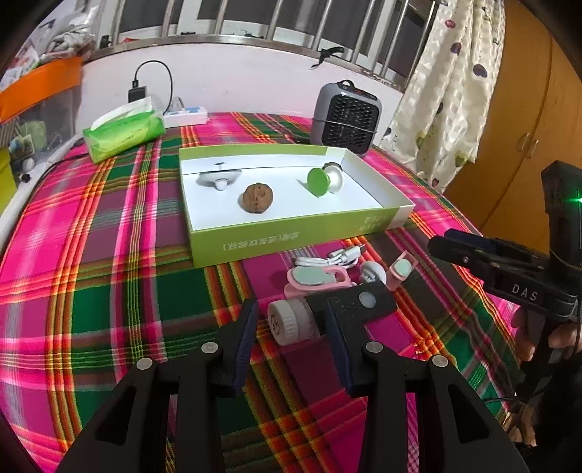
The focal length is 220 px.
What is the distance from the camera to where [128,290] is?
126 millimetres

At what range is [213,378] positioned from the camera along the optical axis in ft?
0.210

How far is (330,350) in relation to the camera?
13.2 cm

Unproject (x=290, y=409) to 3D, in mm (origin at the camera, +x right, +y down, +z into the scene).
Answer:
(0, 90, 101)

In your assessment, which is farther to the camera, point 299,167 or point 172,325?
point 299,167

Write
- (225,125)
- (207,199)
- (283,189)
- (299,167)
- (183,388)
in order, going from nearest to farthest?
(183,388) < (207,199) < (283,189) < (299,167) < (225,125)

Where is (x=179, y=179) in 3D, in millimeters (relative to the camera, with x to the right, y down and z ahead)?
(-127, -78, 227)

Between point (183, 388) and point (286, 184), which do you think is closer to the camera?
point (183, 388)

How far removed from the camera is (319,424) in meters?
0.096

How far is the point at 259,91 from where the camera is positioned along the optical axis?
0.496 meters

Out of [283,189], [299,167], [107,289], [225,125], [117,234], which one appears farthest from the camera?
[225,125]

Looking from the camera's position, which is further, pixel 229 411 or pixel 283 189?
pixel 283 189

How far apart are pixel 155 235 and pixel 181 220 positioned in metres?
0.028

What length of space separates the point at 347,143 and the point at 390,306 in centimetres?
30.2

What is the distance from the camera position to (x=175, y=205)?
195mm

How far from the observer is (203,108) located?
390 millimetres

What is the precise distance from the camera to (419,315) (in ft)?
0.545

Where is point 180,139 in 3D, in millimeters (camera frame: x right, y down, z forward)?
(-181, -177, 304)

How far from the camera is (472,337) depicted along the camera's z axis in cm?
15.4

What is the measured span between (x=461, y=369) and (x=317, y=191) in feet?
0.781

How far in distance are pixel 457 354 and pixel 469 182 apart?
0.989 m

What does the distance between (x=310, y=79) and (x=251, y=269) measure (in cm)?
61.5

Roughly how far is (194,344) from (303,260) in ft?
0.324
